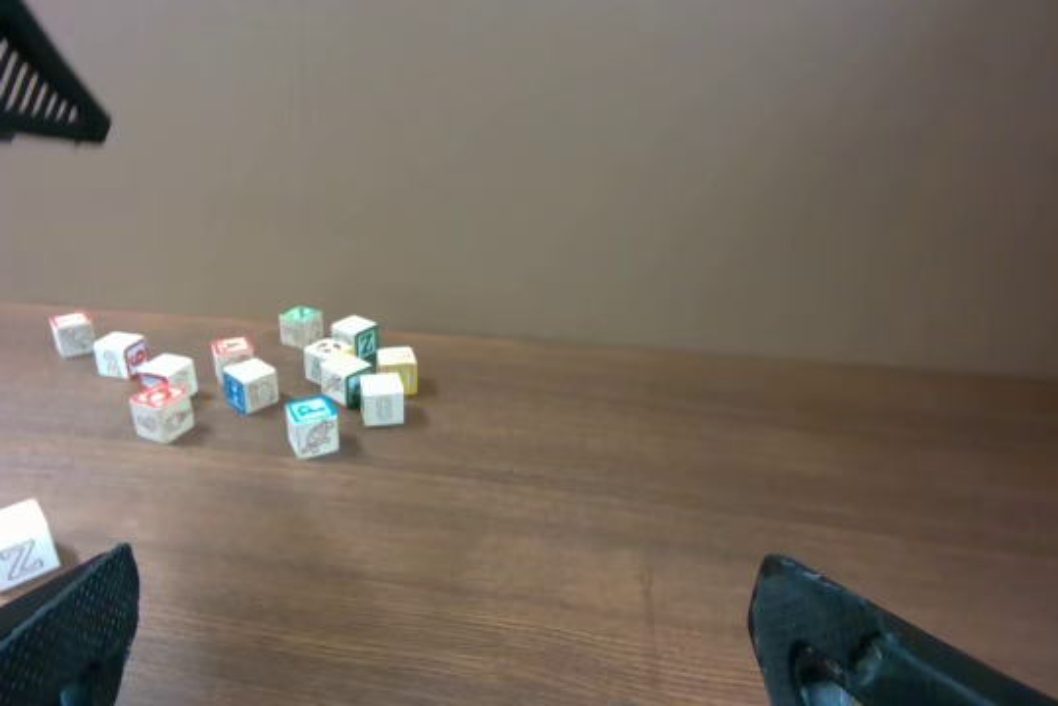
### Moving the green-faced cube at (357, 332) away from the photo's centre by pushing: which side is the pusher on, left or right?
right

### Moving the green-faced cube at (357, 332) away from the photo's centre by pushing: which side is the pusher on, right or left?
right

